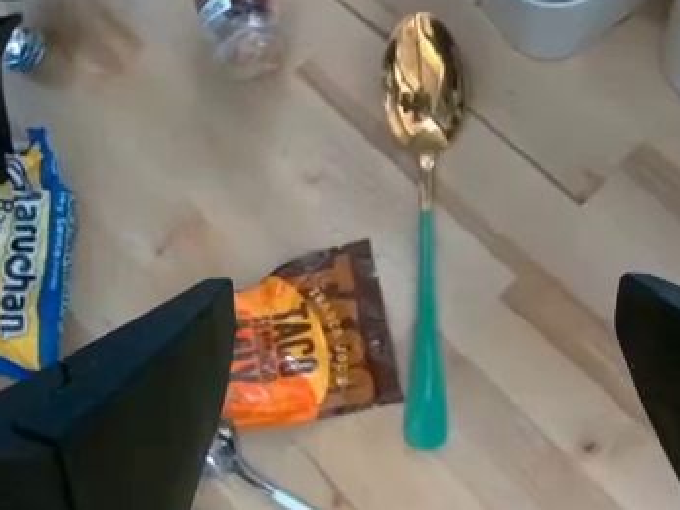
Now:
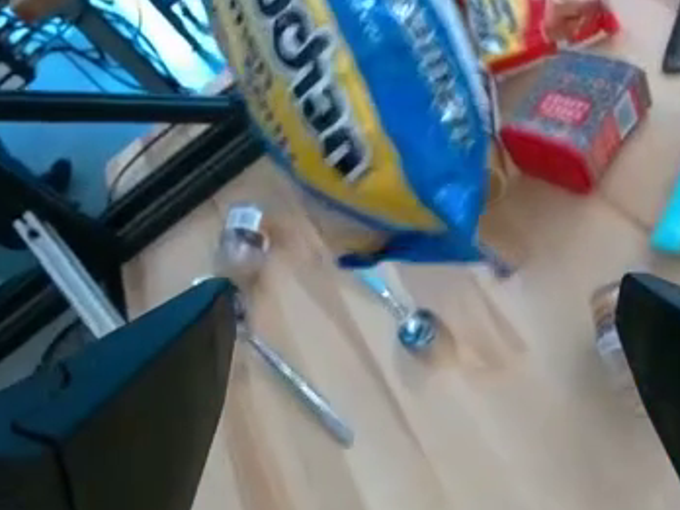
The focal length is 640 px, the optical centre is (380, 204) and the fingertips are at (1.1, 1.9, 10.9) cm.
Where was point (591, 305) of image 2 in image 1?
out of view
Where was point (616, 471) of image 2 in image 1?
[233, 142]
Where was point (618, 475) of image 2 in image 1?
[236, 145]
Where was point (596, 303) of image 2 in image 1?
out of view
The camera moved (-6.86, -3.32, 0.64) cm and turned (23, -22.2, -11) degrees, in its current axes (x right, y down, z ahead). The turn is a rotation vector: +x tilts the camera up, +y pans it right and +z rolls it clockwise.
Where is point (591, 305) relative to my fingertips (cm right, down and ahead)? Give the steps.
Match in image 1: out of view, so can't triangulate
Estimated depth ≈ 34.7 cm
Right of the camera = (x − centre x) × depth / focal length = (591 − 380) × 34.7 / 640 = 11.4 cm
Down from the camera = (y − centre y) × depth / focal length = (305 − 204) × 34.7 / 640 = 5.5 cm
Offset = (right, down, depth) − fingertips = (11.4, 5.5, 34.7) − (1.1, 1.9, 10.9) = (10.3, 3.6, 23.8) cm
Would closing now pinch that exact spot? no
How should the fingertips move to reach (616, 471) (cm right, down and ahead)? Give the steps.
Match in image 1: (233, 142)
Lens distortion: small
With the camera's turn undone = (233, 142) rotated by (-23, 22.2, 11) degrees = (475, 403)
Parallax in x = 475 − 616 = -141 px
Pixels from centre = 475 − 380 = 95 px
Depth = (focal length × move right − pixels from centre × move ahead) / parallax = (640 × (-6.86) − 95 × 0.64) / (-141) = (-4390.4 − 60.8) / (-141) = -4451.2 / (-141) = 31.6 cm
Right of the camera ≈ 11.8 cm
Down from the camera ≈ 13.4 cm
Offset = (right, down, depth) − fingertips = (11.8, 13.4, 31.6) − (1.1, 1.9, 10.9) = (10.7, 11.5, 20.7) cm
Would closing now pinch that exact spot? no
